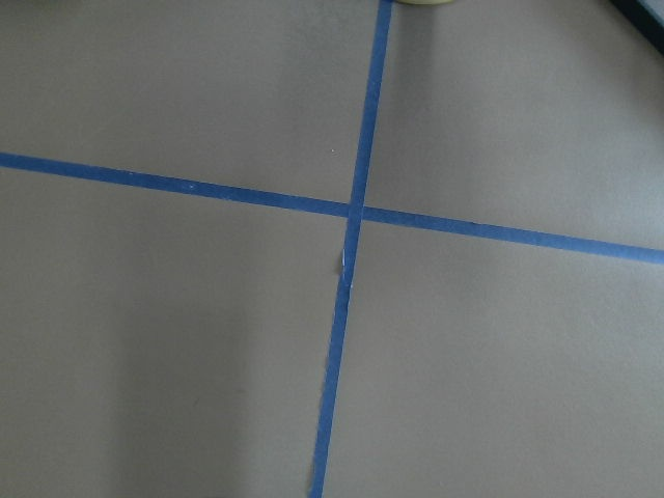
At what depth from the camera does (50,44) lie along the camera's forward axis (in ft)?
1.106

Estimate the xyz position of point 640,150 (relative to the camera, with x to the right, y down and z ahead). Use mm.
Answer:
(232, -73, 360)

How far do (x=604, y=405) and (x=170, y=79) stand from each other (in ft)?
1.298

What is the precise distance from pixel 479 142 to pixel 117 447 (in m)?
0.339

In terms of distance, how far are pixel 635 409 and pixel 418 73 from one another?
297mm

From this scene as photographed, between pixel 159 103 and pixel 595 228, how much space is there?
33.1cm

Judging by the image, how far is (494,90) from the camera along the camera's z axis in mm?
355

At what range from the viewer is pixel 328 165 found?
347mm

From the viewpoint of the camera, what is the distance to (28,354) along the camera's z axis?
33.3 centimetres

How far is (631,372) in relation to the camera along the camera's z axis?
1.170ft

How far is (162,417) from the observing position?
337 mm

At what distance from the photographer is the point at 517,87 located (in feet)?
1.168

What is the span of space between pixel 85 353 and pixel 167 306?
6.5 cm

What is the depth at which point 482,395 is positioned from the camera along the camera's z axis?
35.0cm

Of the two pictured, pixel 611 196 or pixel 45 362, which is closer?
pixel 45 362

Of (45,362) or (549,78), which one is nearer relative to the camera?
(45,362)

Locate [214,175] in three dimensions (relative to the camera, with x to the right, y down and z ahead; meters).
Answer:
(-0.085, -0.051, 0.342)

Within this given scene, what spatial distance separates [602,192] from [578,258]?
0.053m

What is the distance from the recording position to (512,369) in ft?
1.154

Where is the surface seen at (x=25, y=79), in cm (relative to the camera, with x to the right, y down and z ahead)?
(-21.6, -11.8, 33.6)
